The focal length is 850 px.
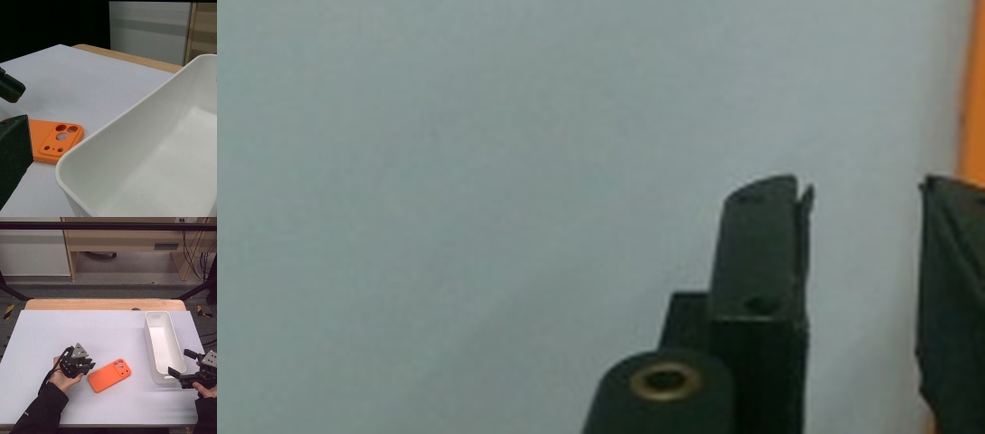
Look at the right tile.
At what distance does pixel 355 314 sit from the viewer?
0.170 metres

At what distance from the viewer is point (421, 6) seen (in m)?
0.203

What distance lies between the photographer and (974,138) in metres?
0.147

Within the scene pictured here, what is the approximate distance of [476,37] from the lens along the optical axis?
0.195 meters

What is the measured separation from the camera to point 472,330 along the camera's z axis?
16.3 centimetres

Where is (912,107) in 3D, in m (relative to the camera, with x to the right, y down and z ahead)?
(0.064, -0.022, 0.165)

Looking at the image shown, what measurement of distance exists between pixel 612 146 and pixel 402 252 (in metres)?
0.045

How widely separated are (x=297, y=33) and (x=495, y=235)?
0.242 ft

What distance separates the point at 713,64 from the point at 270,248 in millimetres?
95

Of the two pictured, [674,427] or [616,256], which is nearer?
[674,427]

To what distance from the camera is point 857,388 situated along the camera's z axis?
14.2cm

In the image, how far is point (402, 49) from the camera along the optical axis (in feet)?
0.650

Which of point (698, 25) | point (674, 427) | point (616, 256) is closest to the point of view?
point (674, 427)

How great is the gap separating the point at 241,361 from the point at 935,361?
129 mm

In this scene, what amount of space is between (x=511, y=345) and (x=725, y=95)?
6.6 centimetres

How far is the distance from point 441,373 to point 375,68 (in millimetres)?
73

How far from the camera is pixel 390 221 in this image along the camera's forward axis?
0.583 feet

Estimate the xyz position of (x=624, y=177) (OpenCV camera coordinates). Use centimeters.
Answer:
(0.5, -0.8, 17.1)

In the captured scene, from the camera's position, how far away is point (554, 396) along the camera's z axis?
0.154 m

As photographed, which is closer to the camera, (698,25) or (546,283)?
(546,283)

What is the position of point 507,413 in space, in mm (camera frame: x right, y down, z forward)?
(-15, 34, 154)

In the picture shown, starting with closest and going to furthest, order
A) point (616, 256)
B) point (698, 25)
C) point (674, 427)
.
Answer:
point (674, 427), point (616, 256), point (698, 25)

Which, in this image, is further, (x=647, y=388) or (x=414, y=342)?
(x=414, y=342)
